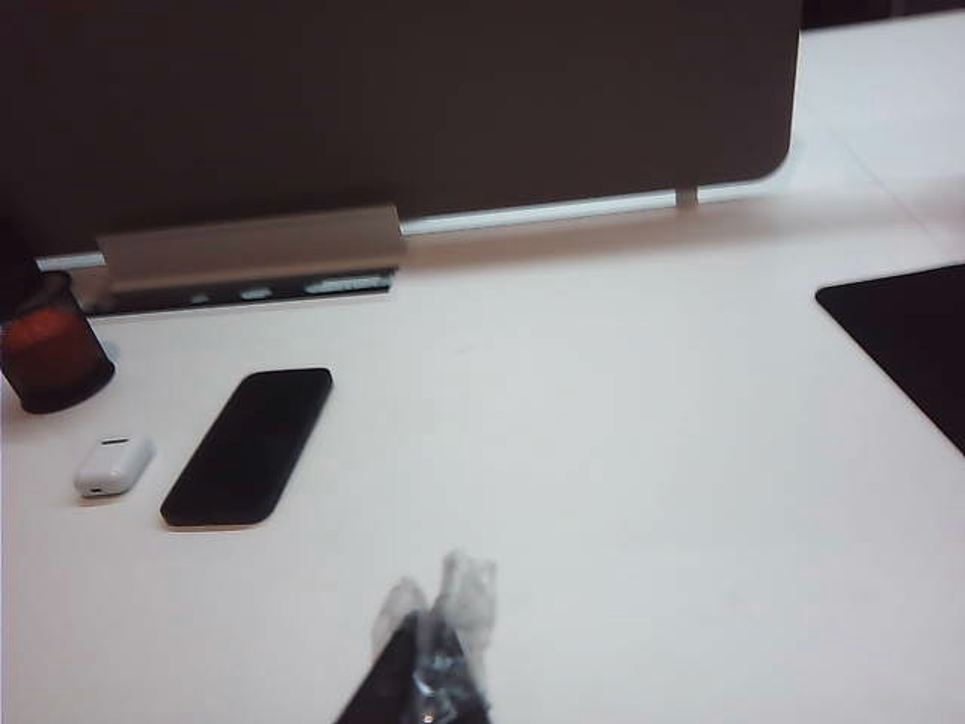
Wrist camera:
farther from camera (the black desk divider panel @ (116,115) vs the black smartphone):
black desk divider panel
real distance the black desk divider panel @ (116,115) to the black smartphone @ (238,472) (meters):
0.487
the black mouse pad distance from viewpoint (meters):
0.527
